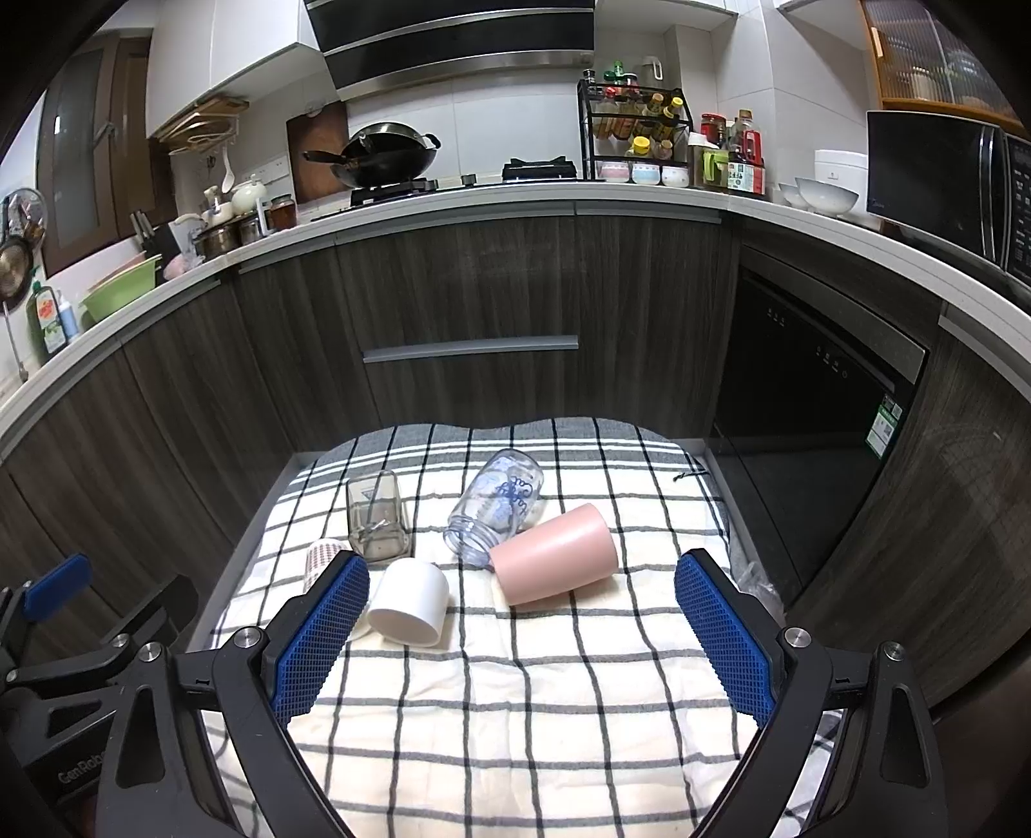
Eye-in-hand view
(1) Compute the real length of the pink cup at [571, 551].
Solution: about 10.5 cm
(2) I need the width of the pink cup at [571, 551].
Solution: about 6.7 cm
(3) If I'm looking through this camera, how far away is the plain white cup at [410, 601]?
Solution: about 30.5 cm
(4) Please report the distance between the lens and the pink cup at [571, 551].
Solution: about 33.9 cm
